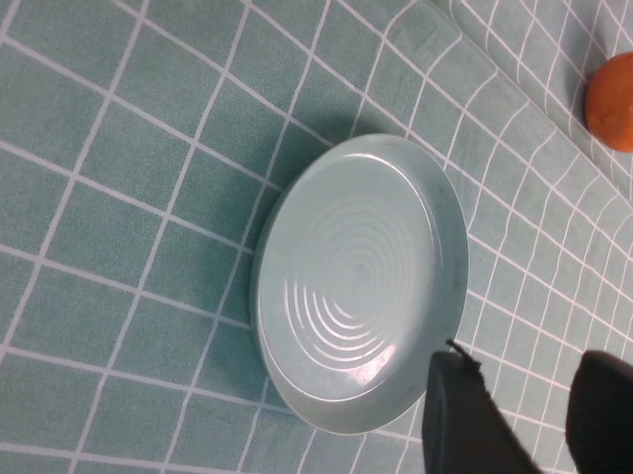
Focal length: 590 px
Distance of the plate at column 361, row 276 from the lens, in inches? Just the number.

14.2

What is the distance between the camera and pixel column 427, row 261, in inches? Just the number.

15.7

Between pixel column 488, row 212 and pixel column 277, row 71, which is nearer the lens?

pixel column 277, row 71

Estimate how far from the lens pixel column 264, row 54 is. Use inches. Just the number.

12.4

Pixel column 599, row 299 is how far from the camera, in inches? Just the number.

25.7

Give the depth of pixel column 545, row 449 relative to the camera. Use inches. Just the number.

23.4

